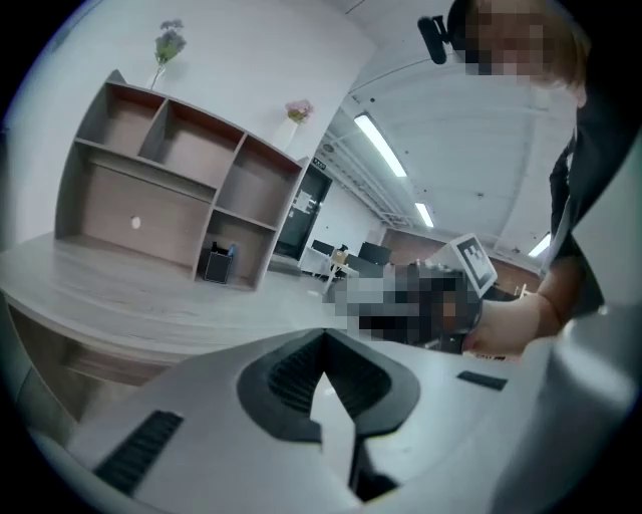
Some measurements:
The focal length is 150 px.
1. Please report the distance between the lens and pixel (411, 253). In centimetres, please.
430.9
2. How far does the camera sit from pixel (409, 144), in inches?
64.4
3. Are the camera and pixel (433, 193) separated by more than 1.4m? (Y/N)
Y.
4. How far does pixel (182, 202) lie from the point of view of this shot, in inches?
16.0
